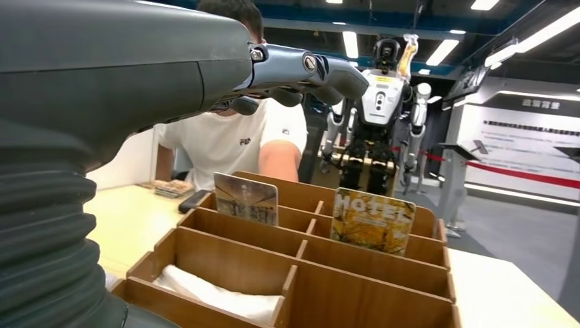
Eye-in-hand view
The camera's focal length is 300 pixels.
| closer: pixel [414, 130] or pixel [442, 275] | pixel [442, 275] |
| line length pixel [442, 275] to pixel [386, 276] | 4 centimeters |
| pixel [386, 276] distance from viewpoint | 22 centimeters |
